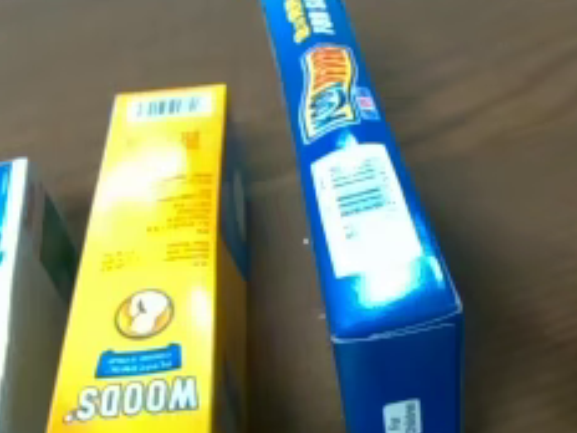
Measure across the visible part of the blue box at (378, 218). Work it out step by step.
Actual span ~ 2.4 cm
Opposite edges: (312, 232), (422, 209)
Apparent span = sqrt((422 - 312)**2 + (232 - 209)**2) = 112 px
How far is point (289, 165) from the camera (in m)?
0.335
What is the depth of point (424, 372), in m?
0.165
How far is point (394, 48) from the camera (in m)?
0.384
